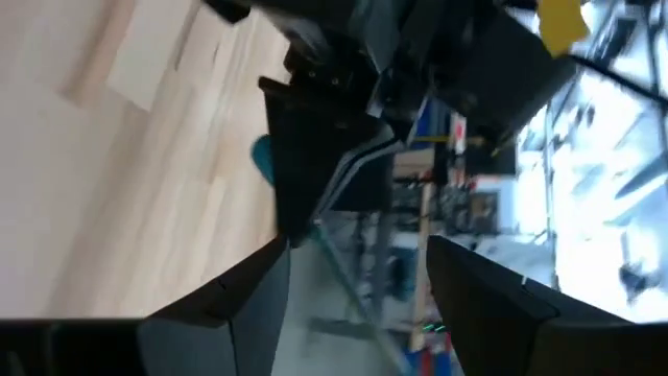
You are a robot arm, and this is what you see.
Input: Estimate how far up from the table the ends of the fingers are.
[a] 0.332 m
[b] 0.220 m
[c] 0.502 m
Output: [b]
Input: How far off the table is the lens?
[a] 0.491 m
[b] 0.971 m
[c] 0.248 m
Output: [c]
